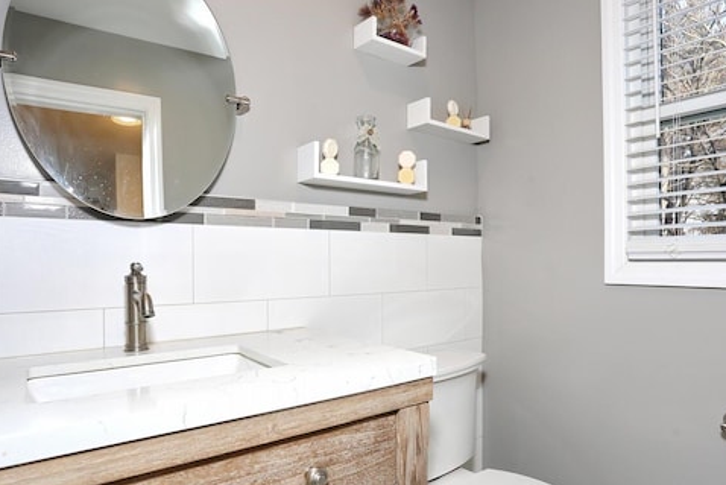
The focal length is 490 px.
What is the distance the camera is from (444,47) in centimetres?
189

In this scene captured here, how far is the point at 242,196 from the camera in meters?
1.38

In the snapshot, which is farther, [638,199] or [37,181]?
[638,199]

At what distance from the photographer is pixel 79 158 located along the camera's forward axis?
115cm

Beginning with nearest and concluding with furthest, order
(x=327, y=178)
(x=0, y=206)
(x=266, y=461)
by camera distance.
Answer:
1. (x=266, y=461)
2. (x=0, y=206)
3. (x=327, y=178)

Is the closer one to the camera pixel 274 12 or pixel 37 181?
pixel 37 181

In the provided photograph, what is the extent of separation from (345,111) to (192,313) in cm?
79

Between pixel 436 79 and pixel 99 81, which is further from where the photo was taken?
pixel 436 79

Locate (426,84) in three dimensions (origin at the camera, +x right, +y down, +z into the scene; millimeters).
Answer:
(240, -588, 1824)

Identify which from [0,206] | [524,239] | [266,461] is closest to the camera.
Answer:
[266,461]

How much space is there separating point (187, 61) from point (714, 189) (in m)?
1.48

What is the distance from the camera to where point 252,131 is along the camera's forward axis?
1.42 meters

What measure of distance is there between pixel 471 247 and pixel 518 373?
1.69 ft

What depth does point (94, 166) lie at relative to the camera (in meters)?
1.16

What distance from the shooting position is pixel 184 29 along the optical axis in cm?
131

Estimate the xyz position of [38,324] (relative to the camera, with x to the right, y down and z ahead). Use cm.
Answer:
(-69, 18, 110)

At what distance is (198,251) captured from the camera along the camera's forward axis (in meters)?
1.29

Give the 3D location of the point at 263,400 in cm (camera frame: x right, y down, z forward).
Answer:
(-15, 25, 76)

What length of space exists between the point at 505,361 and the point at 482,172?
75 cm

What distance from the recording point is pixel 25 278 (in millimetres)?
1095

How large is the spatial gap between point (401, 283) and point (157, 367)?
845 mm

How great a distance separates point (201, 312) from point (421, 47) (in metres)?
1.13

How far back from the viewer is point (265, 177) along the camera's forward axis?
1.43m
